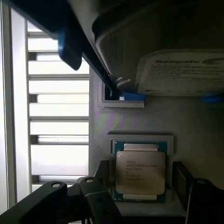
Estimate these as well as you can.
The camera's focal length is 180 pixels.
(1) What's the as-the-crow-flies distance from the grey holder near <140, 137> to the cpu near <141, 171> (cm)? Tell me briefly.
Solution: My estimate is 2.9 cm.
(2) What's the as-the-crow-flies distance from point <99, 64> to point <48, 175> (cm)? Tell me briefly.
Solution: My estimate is 15.2 cm.
(3) What's the as-the-crow-flies distance from point <29, 148> to point <16, 92> (cm)? Tell me briefly.
Solution: My estimate is 5.6 cm.
(4) What's the as-the-crow-flies distance from point <63, 151> to point <74, 199> (cm)? Tell me briefly.
Solution: My estimate is 8.9 cm.
(5) What depth does the camera see the cpu near <141, 171> at (cm)? Tell me briefly.
Solution: Roughly 15.3 cm.
(6) What's the camera's distance to point <79, 146> (cm)? Tell me briefly.
Solution: Roughly 18.0 cm from the viewpoint.
(7) Tell me how far into the scene point <48, 175> sits, measured from the camera. I need it in cm. Tell me briefly.
Solution: It's 18.6 cm away.
